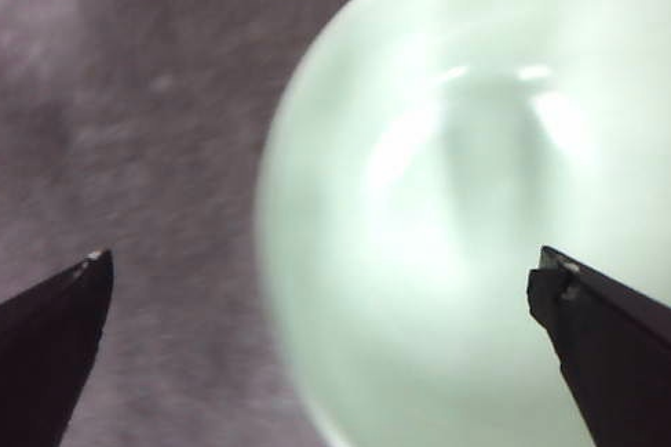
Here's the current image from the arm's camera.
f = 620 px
How much does the wrist need to advance for the fingertips to be even with the lone bowl at (522,200)?
72 mm
Does the ray from the fingers go within 30 mm of the lone bowl at (522,200)?
no
